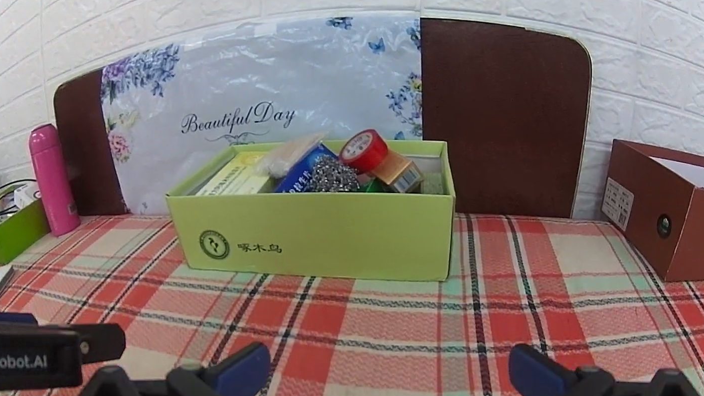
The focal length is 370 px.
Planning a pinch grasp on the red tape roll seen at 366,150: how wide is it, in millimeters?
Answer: 42 millimeters
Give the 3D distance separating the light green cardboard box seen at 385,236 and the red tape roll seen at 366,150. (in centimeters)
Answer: 9 centimeters
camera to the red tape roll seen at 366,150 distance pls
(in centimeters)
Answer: 34 centimeters
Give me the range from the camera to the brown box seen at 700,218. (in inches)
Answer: 11 inches
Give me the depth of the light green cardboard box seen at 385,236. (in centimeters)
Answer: 32 centimeters
